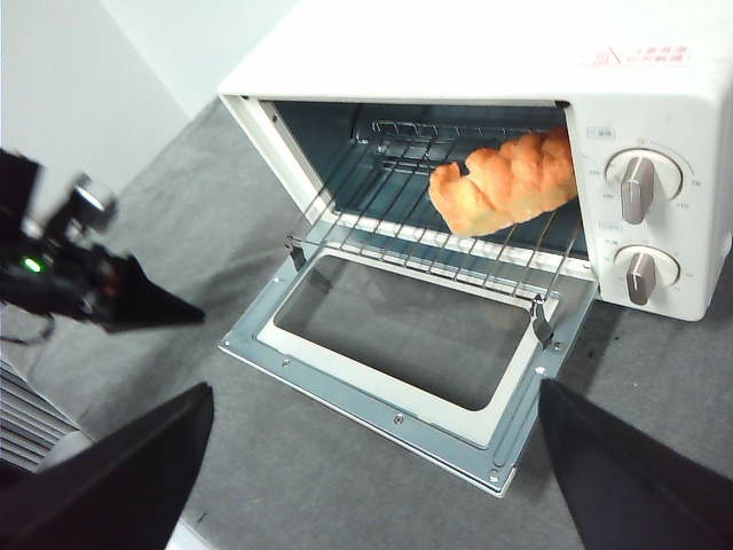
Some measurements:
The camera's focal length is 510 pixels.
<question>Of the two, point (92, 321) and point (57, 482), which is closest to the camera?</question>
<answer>point (57, 482)</answer>
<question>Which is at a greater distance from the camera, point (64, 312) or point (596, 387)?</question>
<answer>point (64, 312)</answer>
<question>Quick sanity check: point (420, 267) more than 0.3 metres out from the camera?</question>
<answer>Yes.</answer>
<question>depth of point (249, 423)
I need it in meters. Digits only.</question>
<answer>0.458</answer>
